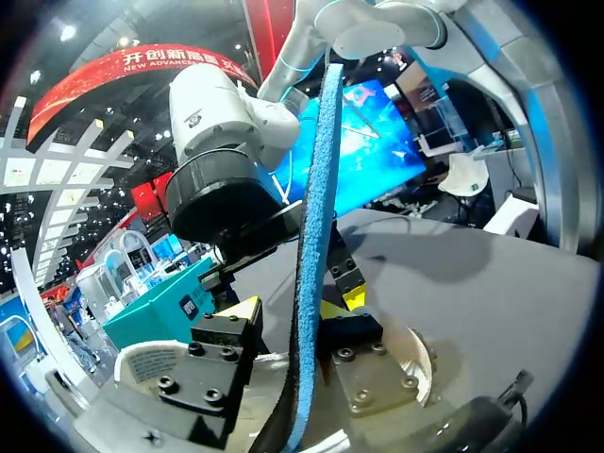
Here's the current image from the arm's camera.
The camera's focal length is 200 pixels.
Now determine: the spot at (440, 354) or the spot at (389, 104), which is farther from the camera?
Answer: spot at (389, 104)
How far is the spot at (159, 310) located from the spot at (352, 142) in mm? Number only.
Answer: 2401
Please determine how far apart the spot at (203, 366) and the spot at (389, 104) are. Answer in mm. Number only.
Answer: 2909
Looking at this photo, would you say the spot at (148, 327) is nearer to the camera than the spot at (347, 177)? Write 1 for yes and 0 for no.
Answer: 1
What's the distance to the spot at (159, 310) from the camera position in mm? Number only.
Answer: 315
Which one is closer to the lens, the spot at (352, 142) or the spot at (203, 366), in this image?
Answer: spot at (203, 366)
